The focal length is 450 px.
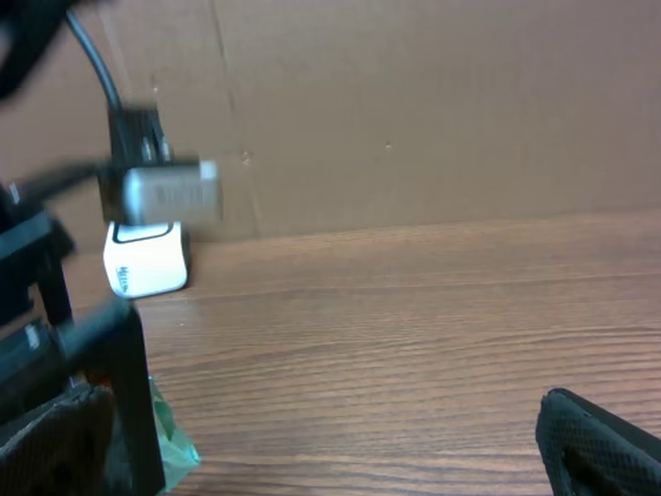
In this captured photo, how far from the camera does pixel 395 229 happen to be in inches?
24.42

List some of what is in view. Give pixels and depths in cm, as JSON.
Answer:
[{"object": "scanner", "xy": [149, 259], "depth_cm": 51.0}]

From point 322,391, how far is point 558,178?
433 mm

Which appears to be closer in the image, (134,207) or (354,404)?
(134,207)

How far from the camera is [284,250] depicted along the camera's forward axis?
1.978 feet

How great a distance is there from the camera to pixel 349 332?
0.42m

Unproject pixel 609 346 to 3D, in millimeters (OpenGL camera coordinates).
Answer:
(227, -80, -364)

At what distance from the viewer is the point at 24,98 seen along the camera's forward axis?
596 millimetres

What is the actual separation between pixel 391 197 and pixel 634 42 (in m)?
0.33

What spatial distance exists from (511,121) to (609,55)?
12.5 centimetres

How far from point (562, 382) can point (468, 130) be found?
34.0 cm

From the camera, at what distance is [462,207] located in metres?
0.61

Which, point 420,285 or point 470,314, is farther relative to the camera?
point 420,285

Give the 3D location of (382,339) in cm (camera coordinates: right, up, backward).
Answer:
(4.7, -8.3, -40.6)

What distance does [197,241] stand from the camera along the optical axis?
66.5cm

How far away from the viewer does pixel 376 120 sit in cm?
56.9

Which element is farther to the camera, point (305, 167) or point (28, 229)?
point (305, 167)

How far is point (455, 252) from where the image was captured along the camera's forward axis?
1.764 feet
